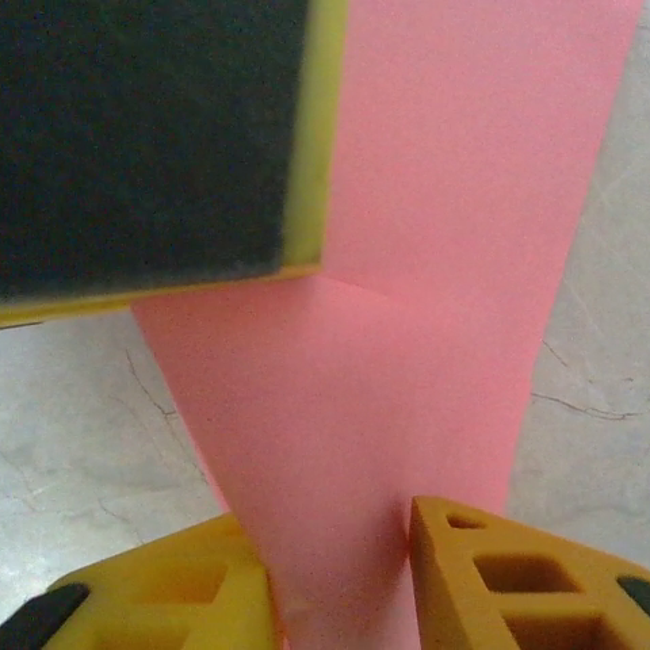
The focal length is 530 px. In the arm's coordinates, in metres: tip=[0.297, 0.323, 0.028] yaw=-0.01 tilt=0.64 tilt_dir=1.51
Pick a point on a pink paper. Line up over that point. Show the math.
Pink paper: at (481, 199)
Going straight down, the gripper lands at: (350, 527)
Gap right in the image ~ 0.027 m
Gap up in the image ~ 0.063 m
Image right, in the arm's axes = (cos(yaw), sin(yaw)) = (cos(-0.01), sin(-0.01)) = (1.000, -0.010)
Image up, in the arm's axes = (-sin(yaw), cos(yaw)) = (0.010, 1.000)
Move = gap right * image right + gap up * image up = 0.027 * (1.000, -0.010) + 0.063 * (0.010, 1.000) = (0.028, 0.063) m
Target = tip + move = (0.297, 0.323) + (0.028, 0.063) = (0.325, 0.386) m
Length of the move = sqrt(0.028**2 + 0.063**2) = 0.069 m
Lined up before the move (within 0.02 m)? 0.069 >= 0.02, so no
